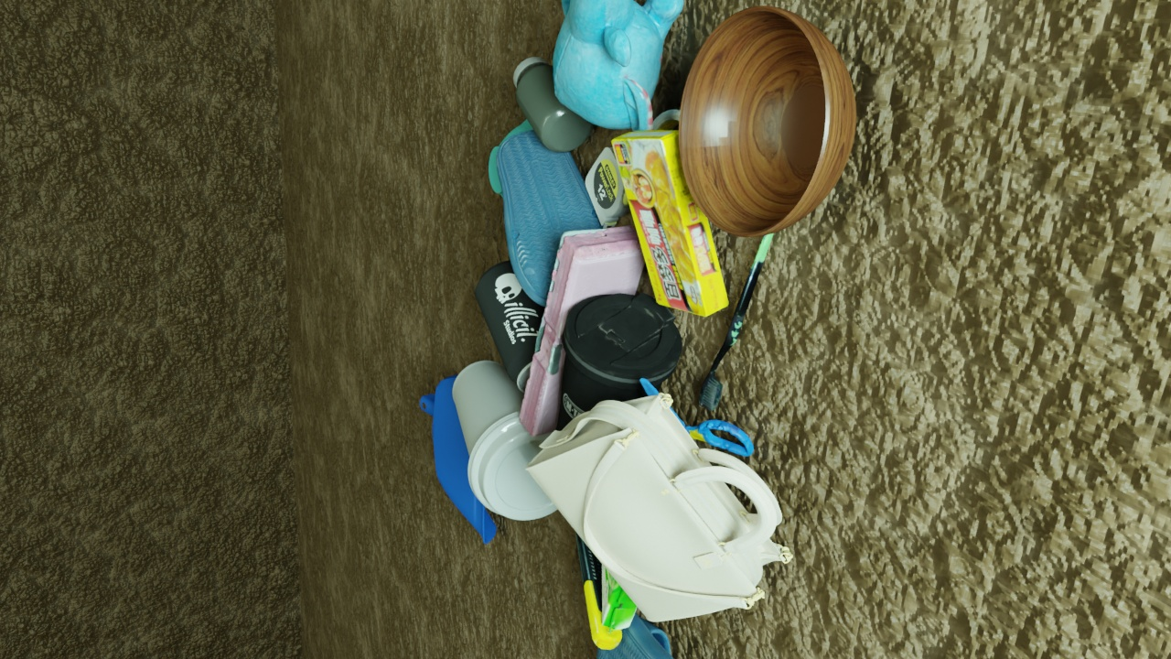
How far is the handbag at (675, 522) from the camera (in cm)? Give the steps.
Opposite edges: (591, 409), (749, 608)
Physical size parallel to the image plane ≈ 20.0 cm
Size in the image = sqrt((749 - 591)^2 + (608 - 409)^2) = 254 px
Focal length ≈ 840 px
Depth = focal length * physical size / size in the image = 840 * 20.0 / 254 = 66.1 cm
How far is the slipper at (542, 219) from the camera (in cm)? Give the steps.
Opposite edges: (490, 155), (546, 300)
Physical size parallel to the image plane ≈ 16.2 cm
Size in the image = sqrt((546 - 490)^2 + (300 - 155)^2) = 155 px
Depth = focal length * physical size / size in the image = 840 * 16.2 / 155 = 87.8 cm
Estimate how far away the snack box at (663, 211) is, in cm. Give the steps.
Opposite edges: (645, 130), (700, 316)
Physical size parallel to the image plane ≈ 16.0 cm
Size in the image = sqrt((700 - 645)^2 + (316 - 130)^2) = 194 px
Depth = focal length * physical size / size in the image = 840 * 16.0 / 194 = 69.3 cm
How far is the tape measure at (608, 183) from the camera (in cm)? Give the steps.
Opposite edges: (598, 155), (615, 225)
Physical size parallel to the image plane ≈ 7.0 cm
Size in the image = sqrt((615 - 598)^2 + (225 - 155)^2) = 72 px
Depth = focal length * physical size / size in the image = 840 * 7.0 / 72 = 81.7 cm
